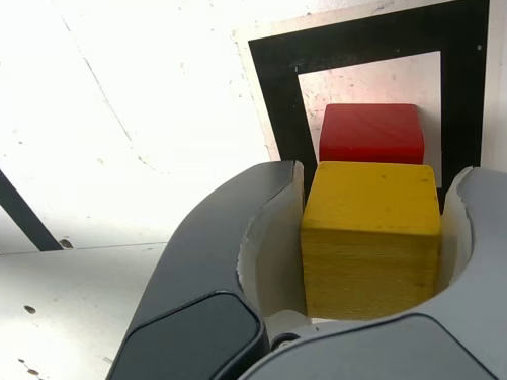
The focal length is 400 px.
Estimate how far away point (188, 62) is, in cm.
17.9
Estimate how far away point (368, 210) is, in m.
0.117
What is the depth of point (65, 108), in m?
0.202
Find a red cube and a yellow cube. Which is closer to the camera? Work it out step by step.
Red cube: pixel (367, 133), depth ≈ 16.0 cm
Yellow cube: pixel (371, 217), depth ≈ 11.4 cm
Depths: 11.4 < 16.0
Closer: yellow cube
